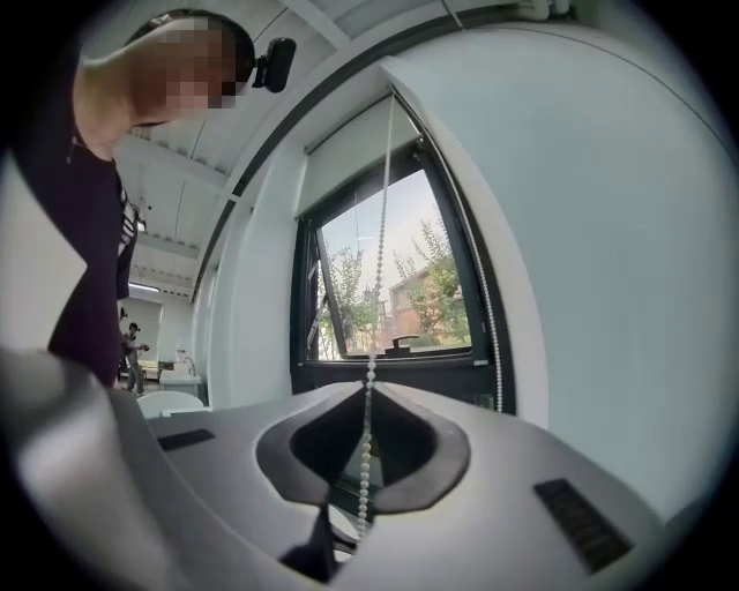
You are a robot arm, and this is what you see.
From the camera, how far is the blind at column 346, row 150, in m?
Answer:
about 0.773 meters
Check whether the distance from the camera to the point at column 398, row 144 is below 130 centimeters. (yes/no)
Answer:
yes
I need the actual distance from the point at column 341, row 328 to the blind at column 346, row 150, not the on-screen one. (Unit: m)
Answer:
about 0.958 meters
